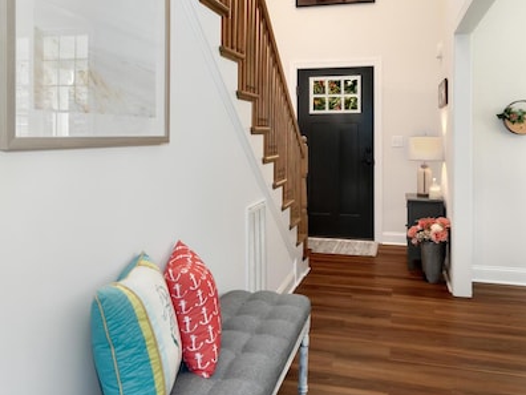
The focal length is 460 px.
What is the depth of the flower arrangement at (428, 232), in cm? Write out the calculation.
Endpoints: (406, 231), (450, 229)
True size ≈ 36.2 cm
Size in pixels = √((450 - 406)² + (231 - 229)²) = 44 px
Distance from the camera = focal length · true size / size in pixels = 460 · 36.2 / 44 = 378.5 cm
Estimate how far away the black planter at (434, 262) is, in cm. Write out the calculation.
Endpoints: (432, 241), (432, 283)
True size ≈ 34.8 cm
Size in pixels = 283 - 241 = 42 px
Distance from the camera = focal length · true size / size in pixels = 460 · 34.8 / 42 = 381.1 cm
